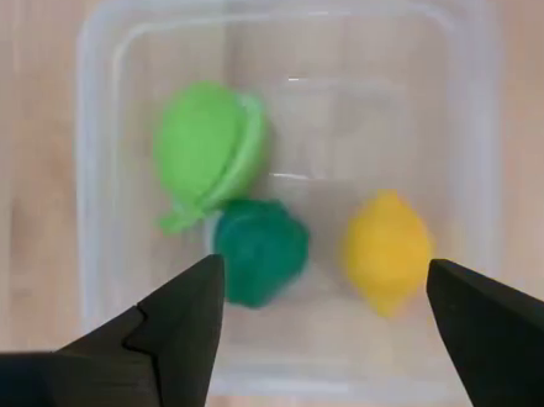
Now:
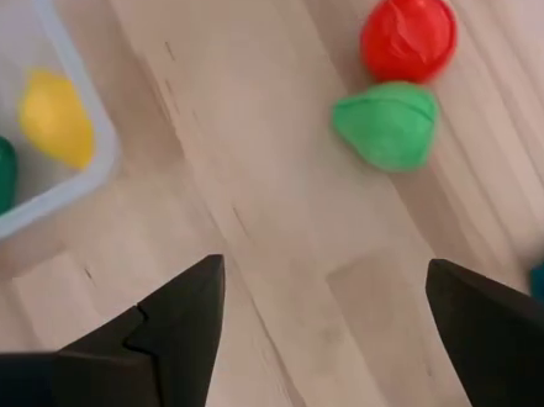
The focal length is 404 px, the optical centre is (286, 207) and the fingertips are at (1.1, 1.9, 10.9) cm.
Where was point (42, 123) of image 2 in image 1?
[368, 264]
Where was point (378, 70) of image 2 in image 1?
out of view
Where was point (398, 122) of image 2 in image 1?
out of view
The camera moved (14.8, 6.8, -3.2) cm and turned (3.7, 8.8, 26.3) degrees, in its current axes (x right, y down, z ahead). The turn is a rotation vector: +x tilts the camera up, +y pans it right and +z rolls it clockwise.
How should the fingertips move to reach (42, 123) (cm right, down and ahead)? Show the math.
Match in image 1: (368, 264)
Lens distortion: small
With the camera's turn undone = (368, 264) rotated by (-3.7, -8.8, -26.3) degrees = (330, 260)
Parallax in x = 330 - 42 = 288 px
Pixels from centre = 330 - 286 = 44 px
Depth = (focal length * move right - pixels from centre * move ahead) / parallax = (404 * 14.8 - 44 * (-3.2)) / 288 = (5979.2 - (-140.8)) / 288 = 6120 / 288 = 21.2 cm
Right of the camera = (x - centre x) * depth / focal length = (42 - 286) * 21.2 / 404 = -12.8 cm
Down from the camera = (y - centre y) * depth / focal length = (123 - 207) * 21.2 / 404 = -4.4 cm
Offset = (right, down, depth) - fingertips = (-12.8, -4.4, 21.2) - (1.1, 1.9, 10.9) = (-13.9, -6.3, 10.3) cm
Between the fingers? no
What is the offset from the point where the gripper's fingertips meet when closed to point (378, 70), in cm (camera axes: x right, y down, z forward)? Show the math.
Match in image 1: out of view, so can't triangulate
Depth ≈ 23.7 cm
Right of the camera = (x - centre x) * depth / focal length = (378 - 286) * 23.7 / 404 = 5.4 cm
Down from the camera = (y - centre y) * depth / focal length = (70 - 207) * 23.7 / 404 = -8.0 cm
Offset = (right, down, depth) - fingertips = (5.4, -8.0, 23.7) - (1.1, 1.9, 10.9) = (4.3, -9.9, 12.8) cm
Between the fingers? no
